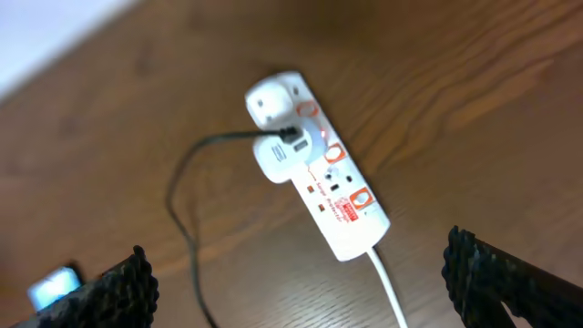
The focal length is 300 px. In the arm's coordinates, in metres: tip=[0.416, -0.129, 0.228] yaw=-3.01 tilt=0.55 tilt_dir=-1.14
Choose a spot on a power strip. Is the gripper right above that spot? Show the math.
Power strip: pixel (334, 190)
Where the gripper would land: (327, 215)
Gap right in the image ≈ 0.008 m
Gap up in the image ≈ 0.025 m
Image right, in the arm's axes = (cos(yaw), sin(yaw)) = (cos(-3.01), sin(-3.01)) = (-0.991, -0.131)
Image up, in the arm's axes = (-sin(yaw), cos(yaw)) = (0.131, -0.991)
Move = gap right * image right + gap up * image up = 0.008 * (-0.991, -0.131) + 0.025 * (0.131, -0.991) = (-0.005, -0.026) m
Target = tip + move = (0.416, -0.129) + (-0.005, -0.026) = (0.411, -0.155) m
Distance to move = sqrt((-0.005)^2 + (-0.026)^2) = 0.026 m
Lined up (within 0.02 m)? 0.026 >= 0.02, so no
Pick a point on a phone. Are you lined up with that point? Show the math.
Phone: pixel (61, 281)
Where the gripper would land: (327, 215)
Gap right in the image ≈ -0.341 m
Gap up in the image ≈ -0.095 m
Image right, in the arm's axes = (cos(yaw), sin(yaw)) = (cos(-3.01), sin(-3.01)) = (-0.991, -0.131)
Image up, in the arm's axes = (-sin(yaw), cos(yaw)) = (0.131, -0.991)
Move = gap right * image right + gap up * image up = -0.341 * (-0.991, -0.131) + (-0.095) * (0.131, -0.991) = (0.325, 0.139) m
Target = tip + move = (0.416, -0.129) + (0.325, 0.139) = (0.741, 0.010) m
Distance to move = sqrt(0.325^2 + 0.139^2) = 0.353 m
Lined up (within 0.02 m)? 0.353 >= 0.02, so no
